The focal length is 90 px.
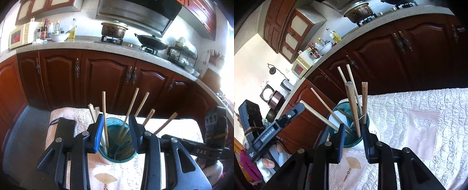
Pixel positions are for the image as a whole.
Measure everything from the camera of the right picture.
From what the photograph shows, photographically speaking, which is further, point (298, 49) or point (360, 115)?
point (298, 49)

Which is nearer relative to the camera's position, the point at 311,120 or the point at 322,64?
the point at 322,64

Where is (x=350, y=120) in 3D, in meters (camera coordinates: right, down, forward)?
(-0.005, 0.051, 0.274)

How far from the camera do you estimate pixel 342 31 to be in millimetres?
915

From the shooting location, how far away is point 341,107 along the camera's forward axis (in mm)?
268

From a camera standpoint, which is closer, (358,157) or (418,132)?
(418,132)

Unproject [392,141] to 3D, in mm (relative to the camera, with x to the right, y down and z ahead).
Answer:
(122, 113, 233)

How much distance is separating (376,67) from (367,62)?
78mm

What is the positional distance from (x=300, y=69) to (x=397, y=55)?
141.9 cm

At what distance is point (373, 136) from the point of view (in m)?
0.094

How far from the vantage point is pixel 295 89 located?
1.005 metres

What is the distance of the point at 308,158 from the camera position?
0.066m

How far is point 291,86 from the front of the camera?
1.121 m

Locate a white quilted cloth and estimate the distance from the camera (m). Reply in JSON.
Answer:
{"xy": [424, 105], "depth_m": 0.194}

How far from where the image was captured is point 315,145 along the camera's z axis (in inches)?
47.02

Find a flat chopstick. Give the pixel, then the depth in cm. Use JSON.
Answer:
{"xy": [364, 99], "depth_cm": 17.2}

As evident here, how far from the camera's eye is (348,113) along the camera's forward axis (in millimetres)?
273

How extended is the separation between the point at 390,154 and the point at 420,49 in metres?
0.623

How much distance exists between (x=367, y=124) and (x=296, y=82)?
166.7cm

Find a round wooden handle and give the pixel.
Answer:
(351, 102)
